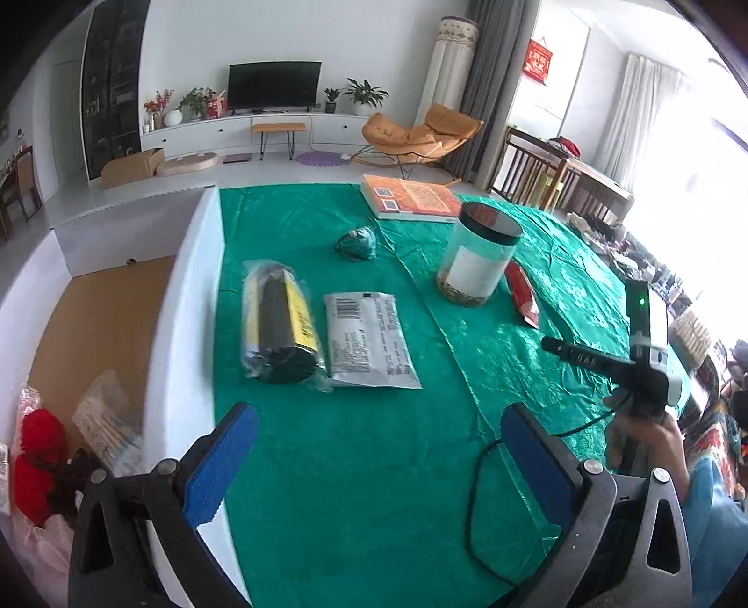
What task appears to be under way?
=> Apparently, moving items between a box and a table.
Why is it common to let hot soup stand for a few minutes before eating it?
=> To avoid burning the mouth.
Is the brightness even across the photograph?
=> No, the right side is overexposed by strong light from the window, while the rest is moderately lit.
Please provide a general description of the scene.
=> A table covered with a green cloth holds several packaged items and a clear container with a dark lid, with an open white box on the left. Gripper jaws with blue pads appear at the bottom, and a person's hand holds a black device on the right. Behind the table is a bright living room with a television, potted plants and a tan lounge chair.
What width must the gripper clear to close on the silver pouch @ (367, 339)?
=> 77 millimeters
